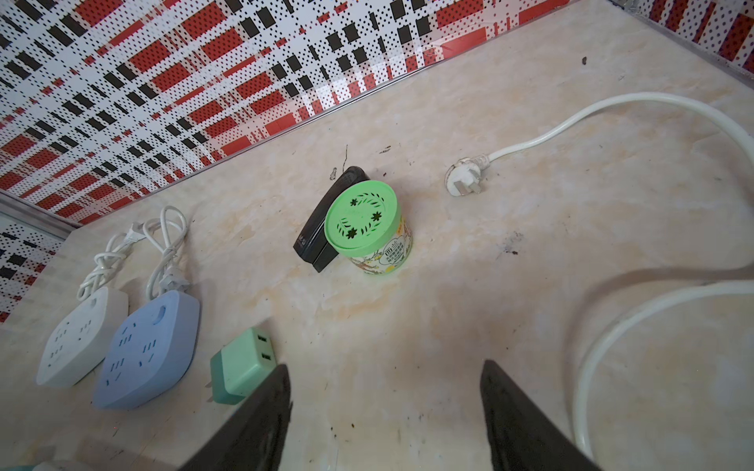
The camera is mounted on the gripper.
1. To close the gap between the black stapler and the plug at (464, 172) by moving only the plug, which way should the arm slide it in the image, right or left?
left
2. With y measured downward from the top of the image, whose center has the lower y number, the plug or the black stapler?
the plug
3. Which direction, left or right in the image, do you nudge the black stapler to move it nearer the plug?
right
